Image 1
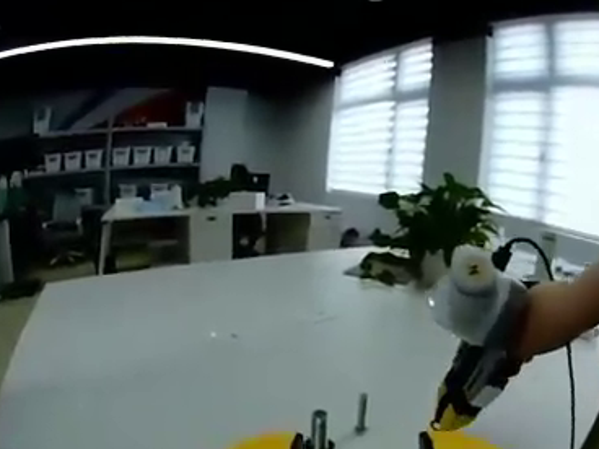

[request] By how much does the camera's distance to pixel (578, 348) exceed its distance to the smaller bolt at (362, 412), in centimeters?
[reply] ~18.8 cm.
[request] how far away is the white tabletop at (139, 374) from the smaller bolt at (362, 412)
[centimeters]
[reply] ~37.2 cm.
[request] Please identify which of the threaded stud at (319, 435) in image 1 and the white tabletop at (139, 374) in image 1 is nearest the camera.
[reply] The threaded stud.
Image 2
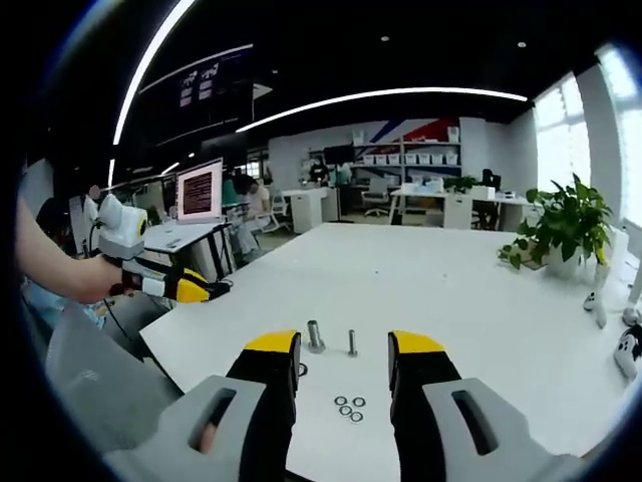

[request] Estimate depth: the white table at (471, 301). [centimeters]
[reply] ~45.2 cm.
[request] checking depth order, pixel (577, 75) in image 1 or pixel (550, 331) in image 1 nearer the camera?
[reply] Pixel (550, 331) in image 1.
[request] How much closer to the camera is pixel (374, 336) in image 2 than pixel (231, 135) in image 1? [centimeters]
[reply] 558.9 cm.
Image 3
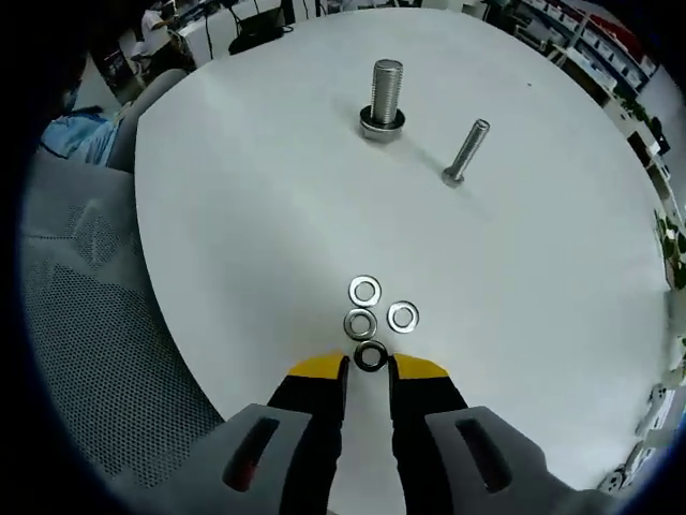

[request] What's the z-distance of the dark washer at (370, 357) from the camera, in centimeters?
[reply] ~12.3 cm.
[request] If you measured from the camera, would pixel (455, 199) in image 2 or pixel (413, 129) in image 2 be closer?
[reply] Pixel (455, 199) in image 2.
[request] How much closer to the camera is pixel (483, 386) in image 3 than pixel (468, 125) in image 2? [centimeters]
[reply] 418.2 cm.
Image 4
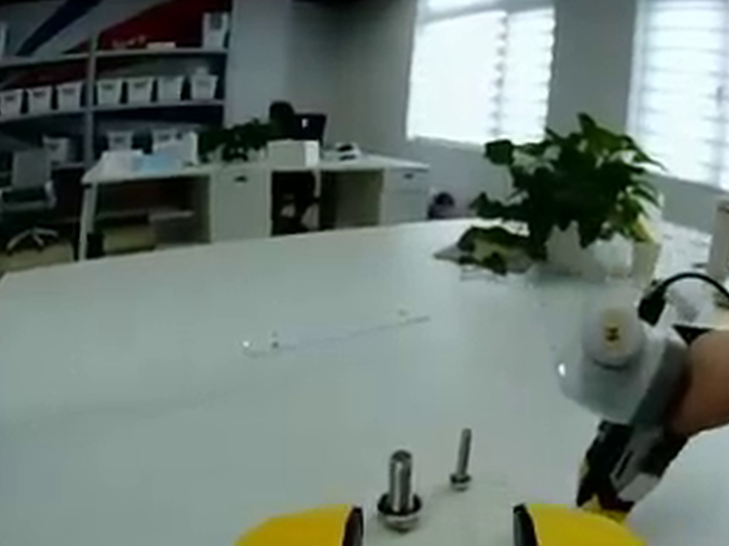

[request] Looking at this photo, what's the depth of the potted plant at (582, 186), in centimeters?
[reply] ~100.1 cm.
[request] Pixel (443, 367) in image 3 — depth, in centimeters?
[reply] ~12.2 cm.
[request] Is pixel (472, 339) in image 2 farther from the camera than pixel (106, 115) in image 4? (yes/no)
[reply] No.
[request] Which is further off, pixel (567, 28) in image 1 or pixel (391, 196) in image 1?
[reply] Pixel (567, 28) in image 1.
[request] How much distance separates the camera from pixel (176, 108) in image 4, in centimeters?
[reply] ~523.9 cm.
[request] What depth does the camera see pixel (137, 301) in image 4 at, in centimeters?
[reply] ~83.7 cm.
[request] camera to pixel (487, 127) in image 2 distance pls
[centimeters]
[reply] ~407.8 cm.
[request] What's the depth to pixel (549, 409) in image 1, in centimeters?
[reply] ~37.3 cm.
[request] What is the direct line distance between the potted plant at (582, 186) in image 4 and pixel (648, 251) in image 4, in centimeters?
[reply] ~24.7 cm.
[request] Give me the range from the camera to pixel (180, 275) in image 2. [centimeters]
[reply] ~24.6 cm.
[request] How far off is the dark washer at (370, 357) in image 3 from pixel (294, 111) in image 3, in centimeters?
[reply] ~21.9 cm.
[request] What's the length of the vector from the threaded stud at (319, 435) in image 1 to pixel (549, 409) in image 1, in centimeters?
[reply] ~37.7 cm.
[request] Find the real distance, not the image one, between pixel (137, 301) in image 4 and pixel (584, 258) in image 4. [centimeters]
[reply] ~96.5 cm.
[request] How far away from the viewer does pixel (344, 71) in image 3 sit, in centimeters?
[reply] ~20.4 cm.
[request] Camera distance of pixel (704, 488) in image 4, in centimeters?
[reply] ~36.9 cm.
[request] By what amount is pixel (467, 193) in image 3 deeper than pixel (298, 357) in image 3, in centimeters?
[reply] ~3.3 cm.
